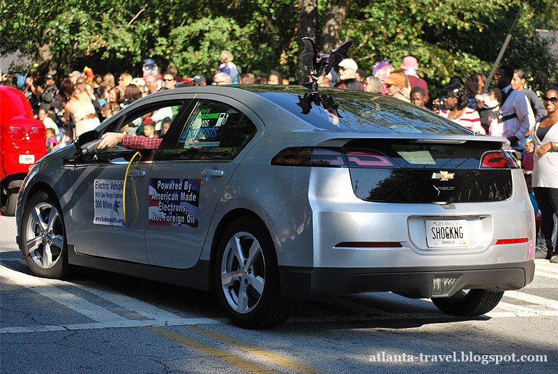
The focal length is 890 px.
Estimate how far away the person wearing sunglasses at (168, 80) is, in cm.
1568.0
